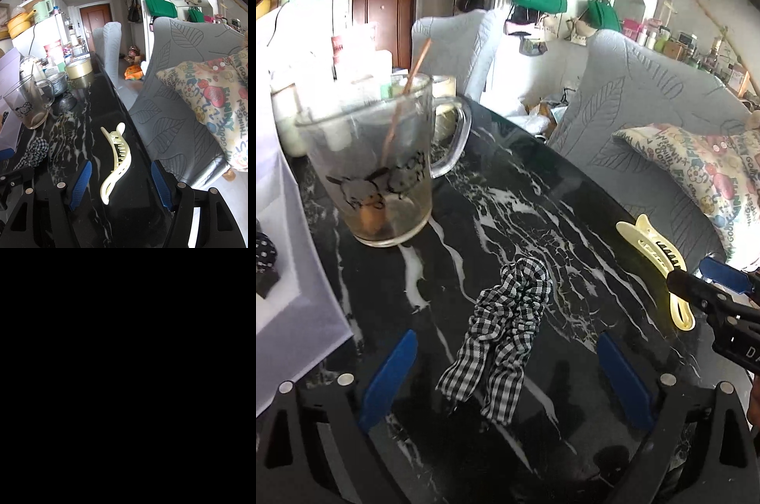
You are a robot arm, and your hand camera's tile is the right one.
Of the checked scrunchie located at (505, 310) and the spot at pixel (388, 127), which is a longer way from the camera? I'd go with the checked scrunchie located at (505, 310).
Measure how much further back the spot at pixel (449, 240) is relative to the spot at pixel (500, 402). Give it in centimeters. Round it. Around 8 cm deeper.
closer one? the spot at pixel (562, 147) / the spot at pixel (305, 288) The spot at pixel (305, 288) sits closer.
Depth of the spot at pixel (688, 185) from the viewer? Give it in centimeters. Round it. Estimated at 22 cm.
Taking 20 cm as the threshold, is the spot at pixel (370, 120) beyond it from the camera? Write 1 for yes and 0 for no. 0
Tell me the distance between the checked scrunchie located at (505, 310) and the spot at pixel (388, 127). Give it in centimeters. Round it. Around 11 cm, point to point.
Please determine how far apart the spot at pixel (449, 240) and the spot at pixel (688, 185) are. Give it in centimeters. Round it. 28 cm or so.
In three-dimensional space, how far apart are the spot at pixel (500, 402) and the spot at pixel (562, 147)? Give it in centimeters. Round it. Roughly 44 cm in a straight line.
